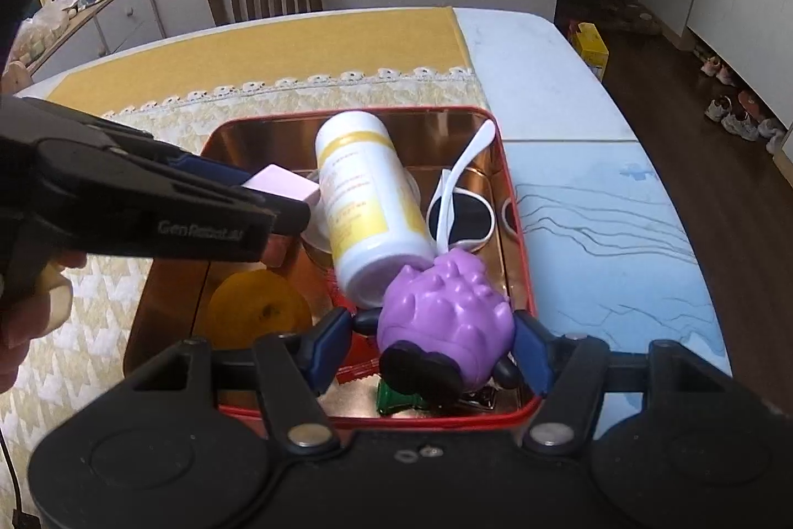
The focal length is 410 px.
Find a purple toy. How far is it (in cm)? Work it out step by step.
Position in the image: (445, 331)
Endpoints: (380, 350), (509, 305)
Apparent size = √((509 - 380)² + (350 - 305)²) = 137 px
Physical size ≈ 4.4 cm
Depth = focal length · physical size / apparent size = 410 · 4.4 / 137 = 13.2 cm
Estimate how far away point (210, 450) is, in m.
0.05
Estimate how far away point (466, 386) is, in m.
0.12
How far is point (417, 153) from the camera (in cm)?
27.3
